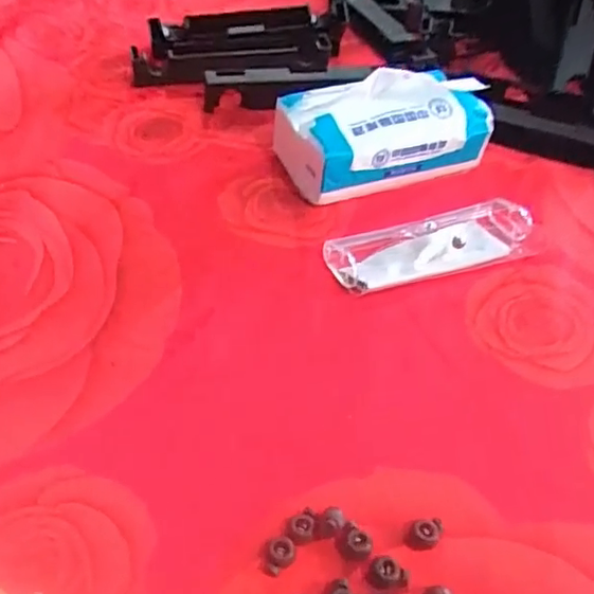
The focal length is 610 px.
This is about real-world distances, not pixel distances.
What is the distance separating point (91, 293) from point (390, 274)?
0.687 ft

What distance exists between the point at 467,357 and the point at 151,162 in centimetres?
31.3

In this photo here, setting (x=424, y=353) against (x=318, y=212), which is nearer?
(x=424, y=353)

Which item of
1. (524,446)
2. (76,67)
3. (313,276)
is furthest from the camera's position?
(76,67)

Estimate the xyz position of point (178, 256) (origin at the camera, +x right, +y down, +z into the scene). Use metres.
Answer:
(-0.088, -0.028, 0.453)

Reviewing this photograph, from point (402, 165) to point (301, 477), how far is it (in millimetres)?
279

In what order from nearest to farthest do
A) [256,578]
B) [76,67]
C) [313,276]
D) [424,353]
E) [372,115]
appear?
[256,578]
[424,353]
[313,276]
[372,115]
[76,67]

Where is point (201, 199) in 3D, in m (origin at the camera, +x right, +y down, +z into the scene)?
(-0.077, -0.076, 0.500)

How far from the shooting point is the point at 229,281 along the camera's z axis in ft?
1.428

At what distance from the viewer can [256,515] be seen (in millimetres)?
315

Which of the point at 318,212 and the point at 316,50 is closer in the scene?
the point at 318,212

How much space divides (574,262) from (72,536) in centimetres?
38.9

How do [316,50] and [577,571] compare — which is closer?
[577,571]

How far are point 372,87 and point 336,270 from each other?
14.8 cm

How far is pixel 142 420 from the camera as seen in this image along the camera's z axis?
35.4 centimetres

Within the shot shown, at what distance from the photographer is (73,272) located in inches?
17.00

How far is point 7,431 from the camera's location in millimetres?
339

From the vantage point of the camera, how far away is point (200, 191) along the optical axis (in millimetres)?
508

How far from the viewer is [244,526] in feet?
1.016

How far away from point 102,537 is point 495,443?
0.227m

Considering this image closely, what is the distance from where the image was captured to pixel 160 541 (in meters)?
0.301

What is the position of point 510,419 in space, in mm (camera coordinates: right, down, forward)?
(129, 75, 367)

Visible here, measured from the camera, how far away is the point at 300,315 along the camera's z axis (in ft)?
1.374
